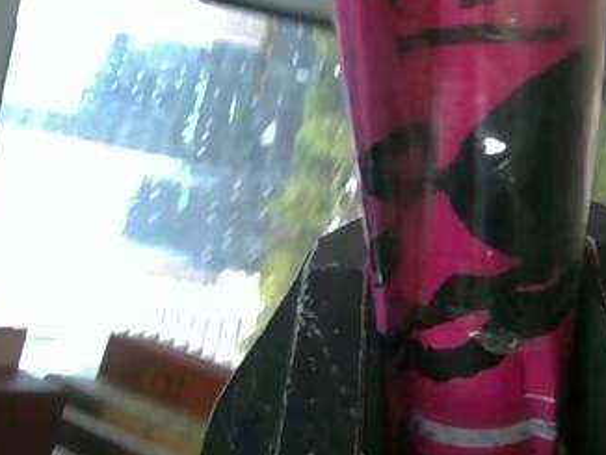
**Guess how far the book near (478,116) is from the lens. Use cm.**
It's about 5.9 centimeters away.

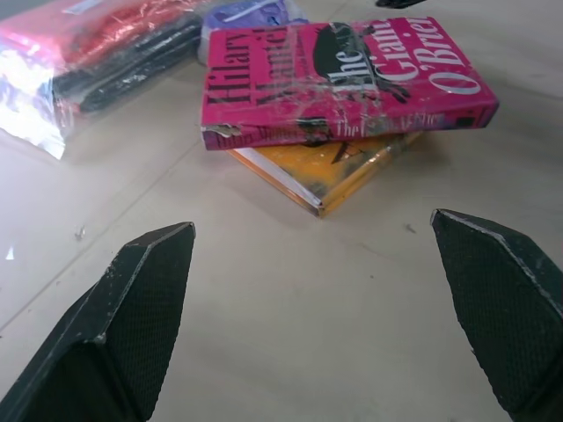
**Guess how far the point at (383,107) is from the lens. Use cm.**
It's about 23.5 centimeters away.

